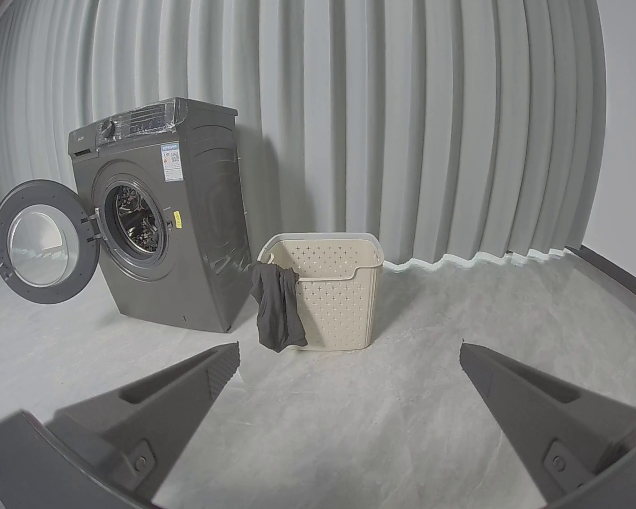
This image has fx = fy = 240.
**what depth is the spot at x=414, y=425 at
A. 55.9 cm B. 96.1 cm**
A

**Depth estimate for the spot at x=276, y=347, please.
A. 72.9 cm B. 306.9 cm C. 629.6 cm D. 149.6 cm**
A

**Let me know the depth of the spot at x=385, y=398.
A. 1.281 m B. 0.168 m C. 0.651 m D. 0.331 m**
C

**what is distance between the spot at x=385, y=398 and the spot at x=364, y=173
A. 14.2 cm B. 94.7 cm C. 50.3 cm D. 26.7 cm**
B

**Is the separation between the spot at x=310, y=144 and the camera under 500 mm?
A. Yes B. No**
B

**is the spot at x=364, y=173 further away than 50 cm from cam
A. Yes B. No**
A

